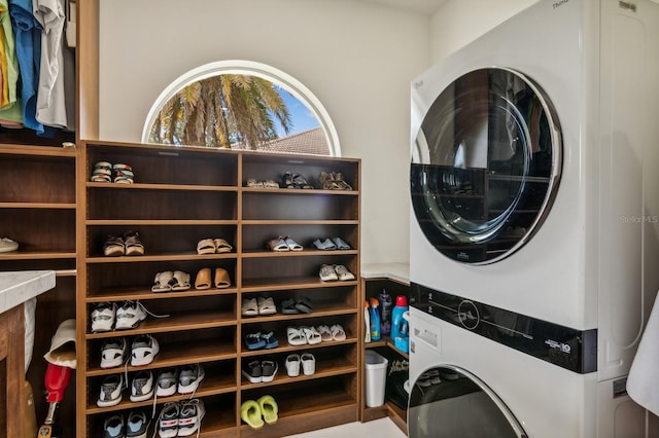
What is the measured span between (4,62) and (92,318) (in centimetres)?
120

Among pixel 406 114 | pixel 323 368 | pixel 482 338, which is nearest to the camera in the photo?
pixel 482 338

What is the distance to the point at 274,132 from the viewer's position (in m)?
2.48

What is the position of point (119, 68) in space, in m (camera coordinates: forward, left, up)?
(1.96, 1.17, 0.84)

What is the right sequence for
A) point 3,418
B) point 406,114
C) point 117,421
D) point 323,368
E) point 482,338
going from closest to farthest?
point 3,418 → point 482,338 → point 117,421 → point 323,368 → point 406,114

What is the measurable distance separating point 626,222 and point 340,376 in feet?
6.28

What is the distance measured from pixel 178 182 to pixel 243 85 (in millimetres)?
848

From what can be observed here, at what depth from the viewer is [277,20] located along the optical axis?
2.26 meters

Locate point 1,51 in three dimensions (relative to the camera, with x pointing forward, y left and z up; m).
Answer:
(1.51, 1.41, 0.72)

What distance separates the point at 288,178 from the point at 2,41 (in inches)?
55.3

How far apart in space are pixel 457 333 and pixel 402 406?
3.81 ft

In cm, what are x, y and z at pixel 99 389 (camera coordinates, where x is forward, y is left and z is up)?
(184, 121, -89)

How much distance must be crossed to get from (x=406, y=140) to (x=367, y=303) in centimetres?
123

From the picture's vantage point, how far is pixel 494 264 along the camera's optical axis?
1057mm

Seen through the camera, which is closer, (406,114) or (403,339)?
(403,339)

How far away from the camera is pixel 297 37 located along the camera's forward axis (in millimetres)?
2312

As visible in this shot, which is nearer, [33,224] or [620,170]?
[620,170]

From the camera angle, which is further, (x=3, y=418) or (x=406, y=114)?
(x=406, y=114)

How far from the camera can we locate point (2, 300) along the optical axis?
28.7 inches

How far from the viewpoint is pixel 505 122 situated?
1026 mm

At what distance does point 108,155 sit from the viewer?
75.2 inches

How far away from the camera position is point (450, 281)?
1.24 m

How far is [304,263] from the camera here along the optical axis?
2307 mm
